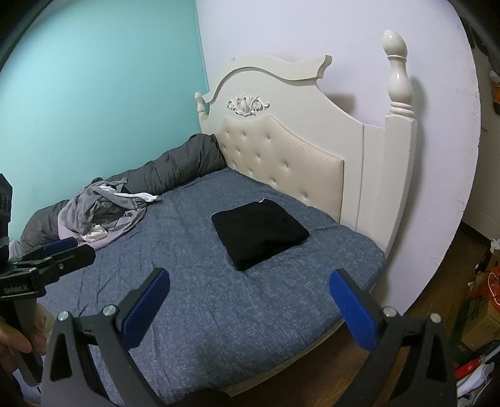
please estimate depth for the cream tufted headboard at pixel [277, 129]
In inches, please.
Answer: Approx. 25.6 in.
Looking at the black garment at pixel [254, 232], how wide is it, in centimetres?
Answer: Approx. 22.1 cm.
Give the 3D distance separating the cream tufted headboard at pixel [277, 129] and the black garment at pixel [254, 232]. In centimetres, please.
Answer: Approx. 38.4 cm.
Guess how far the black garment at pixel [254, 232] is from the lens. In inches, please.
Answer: Approx. 22.3 in.
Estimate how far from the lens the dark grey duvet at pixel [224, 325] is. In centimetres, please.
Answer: Approx. 38.0 cm.
